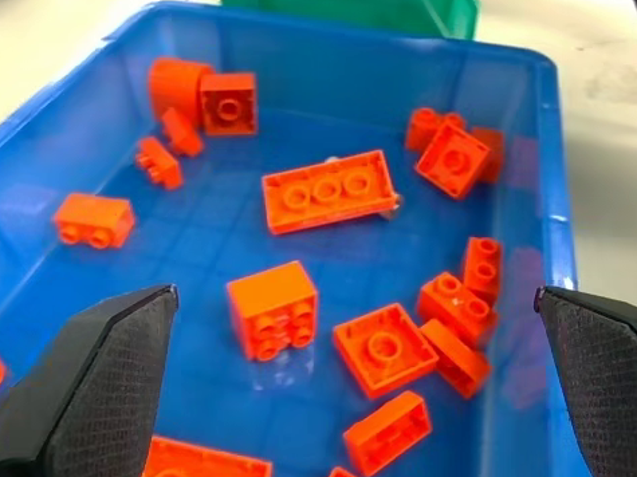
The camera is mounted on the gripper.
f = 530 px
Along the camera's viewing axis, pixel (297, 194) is 255 mm out.
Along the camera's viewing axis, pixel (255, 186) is 278 mm out.
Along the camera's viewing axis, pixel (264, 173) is 286 mm out.
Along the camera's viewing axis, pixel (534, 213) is 204 mm out.
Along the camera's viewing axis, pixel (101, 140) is 268 mm out.
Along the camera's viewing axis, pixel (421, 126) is 292 mm out.
